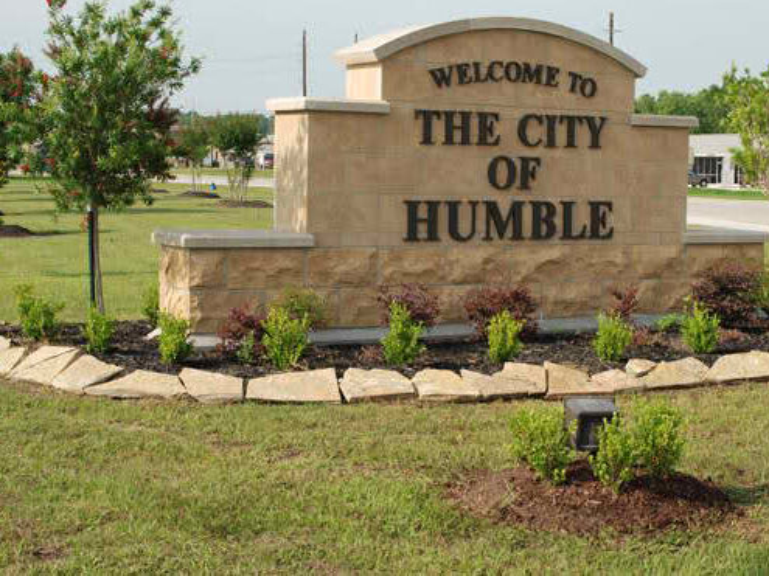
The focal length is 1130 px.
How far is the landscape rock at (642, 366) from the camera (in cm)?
990.2
